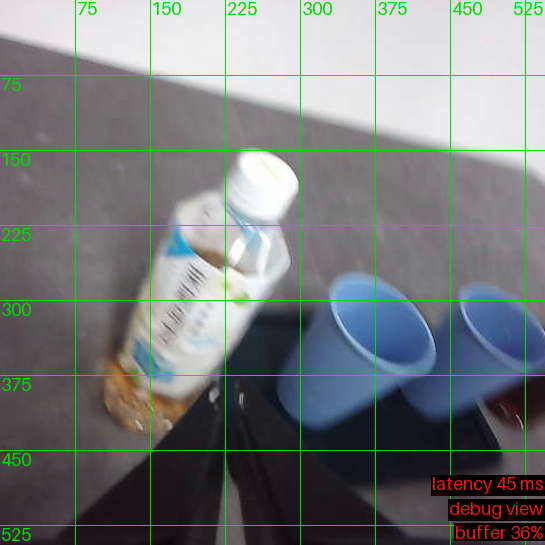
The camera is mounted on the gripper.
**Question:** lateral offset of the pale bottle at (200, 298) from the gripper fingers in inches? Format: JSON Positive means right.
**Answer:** {"right_in": -0.6}

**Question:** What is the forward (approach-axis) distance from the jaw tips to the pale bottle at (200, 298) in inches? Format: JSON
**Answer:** {"result_in": 5.4}

